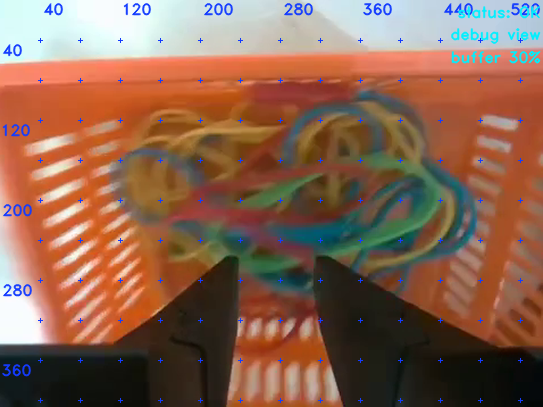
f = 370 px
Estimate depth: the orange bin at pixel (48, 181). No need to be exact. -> Looks like 4 inches.
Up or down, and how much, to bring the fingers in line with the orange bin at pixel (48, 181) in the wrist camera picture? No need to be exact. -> Move 1 inch up.
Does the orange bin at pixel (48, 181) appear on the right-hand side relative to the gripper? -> no
